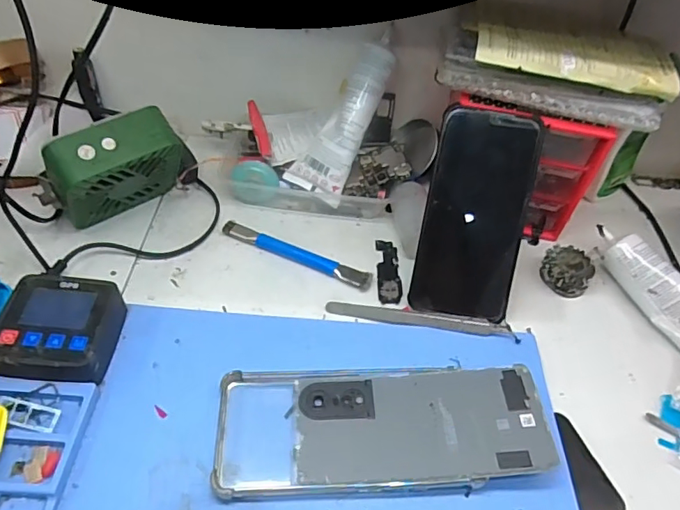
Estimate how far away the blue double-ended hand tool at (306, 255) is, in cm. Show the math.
Opposite edges: (224, 224), (370, 284)
Real size parallel to the image plane ≈ 13.7 cm
Size in the image = √((370 − 224)² + (284 − 224)²) = 158 px
Focal length ≈ 520 px
Distance from the camera = focal length × real size ÷ size in the image = 520 × 13.7 ÷ 158 = 45.1 cm
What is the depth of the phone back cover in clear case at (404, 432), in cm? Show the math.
Opposite edges: (216, 436), (551, 427)
Real size parallel to the image plane ≈ 21.9 cm
Size in the image = √((551 − 216)² + (436 − 427)²) = 335 px
Distance from the camera = focal length × real size ÷ size in the image = 520 × 21.9 ÷ 335 = 34.0 cm
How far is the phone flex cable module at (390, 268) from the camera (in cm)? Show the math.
Opposite edges: (387, 241), (390, 304)
Real size parallel to the image plane ≈ 5.5 cm
Size in the image = √((390 − 387)² + (304 − 241)²) = 63 px
Distance from the camera = focal length × real size ÷ size in the image = 520 × 5.5 ÷ 63 = 45.4 cm
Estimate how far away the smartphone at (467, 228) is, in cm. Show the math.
Opposite edges: (497, 112), (457, 316)
Real size parallel to the image plane ≈ 16.4 cm
Size in the image = √((497 − 457)² + (316 − 112)²) = 208 px
Distance from the camera = focal length × real size ÷ size in the image = 520 × 16.4 ÷ 208 = 41.0 cm
